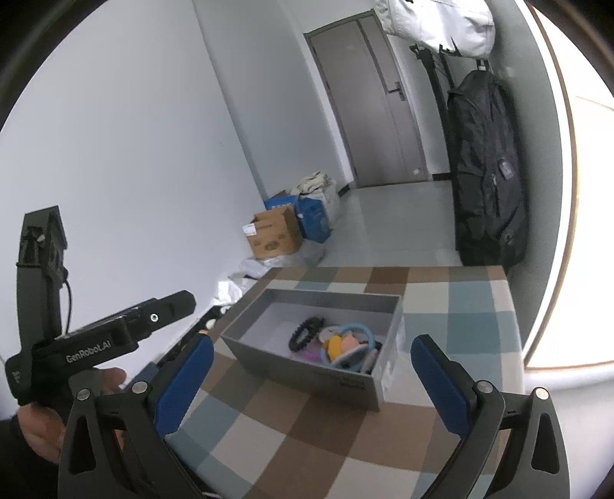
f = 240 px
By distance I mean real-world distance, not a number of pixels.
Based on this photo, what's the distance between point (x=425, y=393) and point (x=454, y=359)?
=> 0.048 m.
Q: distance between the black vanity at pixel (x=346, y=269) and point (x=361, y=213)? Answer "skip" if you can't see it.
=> skip
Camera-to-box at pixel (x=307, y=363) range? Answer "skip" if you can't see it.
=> 0.185 m.
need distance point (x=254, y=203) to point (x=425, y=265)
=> 1.046 m.
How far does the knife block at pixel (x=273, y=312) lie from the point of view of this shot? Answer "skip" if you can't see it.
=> skip
